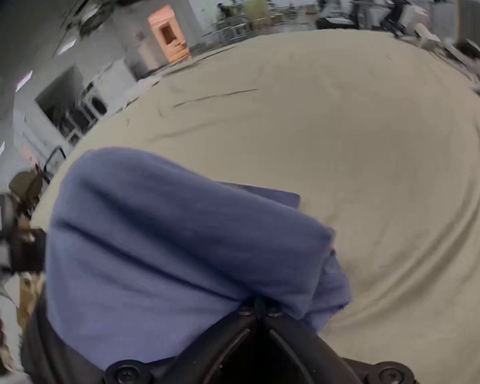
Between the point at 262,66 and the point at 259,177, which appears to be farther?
the point at 262,66

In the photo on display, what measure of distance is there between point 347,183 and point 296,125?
0.082m

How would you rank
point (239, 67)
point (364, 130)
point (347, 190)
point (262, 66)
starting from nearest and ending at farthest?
point (347, 190) < point (364, 130) < point (262, 66) < point (239, 67)

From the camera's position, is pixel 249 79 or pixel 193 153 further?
pixel 249 79

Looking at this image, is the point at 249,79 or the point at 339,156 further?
the point at 249,79

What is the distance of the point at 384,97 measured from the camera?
0.166 metres

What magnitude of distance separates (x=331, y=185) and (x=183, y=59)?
250.03 inches

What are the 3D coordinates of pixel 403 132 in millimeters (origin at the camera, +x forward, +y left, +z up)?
(127, -148, 62)

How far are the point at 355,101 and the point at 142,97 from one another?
0.617 metres

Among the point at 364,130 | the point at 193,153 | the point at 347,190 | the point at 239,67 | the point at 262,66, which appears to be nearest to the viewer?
the point at 347,190

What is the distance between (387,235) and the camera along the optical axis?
3.57 inches

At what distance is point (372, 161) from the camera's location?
0.121m

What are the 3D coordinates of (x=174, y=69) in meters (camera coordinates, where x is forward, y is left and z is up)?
(0.690, 0.290, 0.526)

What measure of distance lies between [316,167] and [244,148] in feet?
0.233

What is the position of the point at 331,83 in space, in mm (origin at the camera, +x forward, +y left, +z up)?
(212, -116, 151)

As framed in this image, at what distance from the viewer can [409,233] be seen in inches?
3.28

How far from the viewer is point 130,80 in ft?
7.139

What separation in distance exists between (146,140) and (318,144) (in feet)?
0.830

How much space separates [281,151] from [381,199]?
8.8 centimetres

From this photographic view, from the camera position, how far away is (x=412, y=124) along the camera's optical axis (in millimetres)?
129

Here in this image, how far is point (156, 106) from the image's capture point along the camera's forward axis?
0.380 meters

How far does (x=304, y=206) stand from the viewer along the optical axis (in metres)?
0.119

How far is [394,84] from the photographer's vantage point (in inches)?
7.08
